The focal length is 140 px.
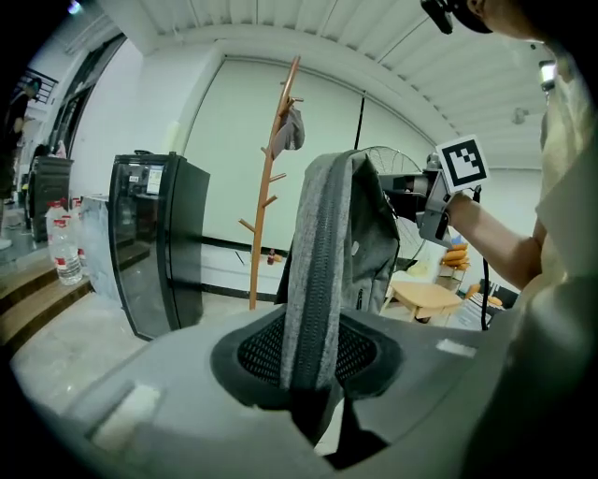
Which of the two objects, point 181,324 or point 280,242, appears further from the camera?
point 280,242

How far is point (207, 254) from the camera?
1192 millimetres

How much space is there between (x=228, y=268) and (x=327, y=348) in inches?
51.47

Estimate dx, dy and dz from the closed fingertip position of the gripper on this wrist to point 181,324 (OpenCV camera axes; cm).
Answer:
(-66.4, 42.7, 45.7)

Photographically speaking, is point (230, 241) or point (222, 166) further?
point (230, 241)

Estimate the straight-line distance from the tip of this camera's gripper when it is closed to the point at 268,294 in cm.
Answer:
131.6

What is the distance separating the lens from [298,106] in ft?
3.734

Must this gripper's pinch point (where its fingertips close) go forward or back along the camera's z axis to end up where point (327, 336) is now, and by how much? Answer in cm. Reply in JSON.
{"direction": "back", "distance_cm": 3.8}

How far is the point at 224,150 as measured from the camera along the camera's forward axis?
44.25 inches

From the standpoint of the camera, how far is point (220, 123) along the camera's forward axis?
1.051 metres

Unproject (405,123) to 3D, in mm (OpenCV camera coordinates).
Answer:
(1452, -1592, 1366)

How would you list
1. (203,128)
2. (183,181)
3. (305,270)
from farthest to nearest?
1. (203,128)
2. (183,181)
3. (305,270)

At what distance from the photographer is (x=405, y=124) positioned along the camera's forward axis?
1373 millimetres

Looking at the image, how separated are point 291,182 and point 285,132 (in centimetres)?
82.8

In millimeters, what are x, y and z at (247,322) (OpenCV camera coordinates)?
(-30, 47, 68)

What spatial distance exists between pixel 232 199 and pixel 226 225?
26.0 centimetres

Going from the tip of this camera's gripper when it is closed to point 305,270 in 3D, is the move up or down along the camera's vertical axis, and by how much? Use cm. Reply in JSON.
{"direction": "up", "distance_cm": 3.3}

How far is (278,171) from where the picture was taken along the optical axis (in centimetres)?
125.5

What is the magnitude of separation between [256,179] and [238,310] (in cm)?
120.6

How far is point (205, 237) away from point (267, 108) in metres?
1.455

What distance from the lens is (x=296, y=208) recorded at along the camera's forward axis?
4.450ft

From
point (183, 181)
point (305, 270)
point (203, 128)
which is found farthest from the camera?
point (203, 128)

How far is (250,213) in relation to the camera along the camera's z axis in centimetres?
129.6

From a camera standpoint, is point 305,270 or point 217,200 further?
point 217,200

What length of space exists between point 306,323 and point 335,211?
73mm

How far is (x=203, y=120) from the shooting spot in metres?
1.003

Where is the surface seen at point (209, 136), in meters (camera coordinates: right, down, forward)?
(-0.889, -0.990, 1.062)
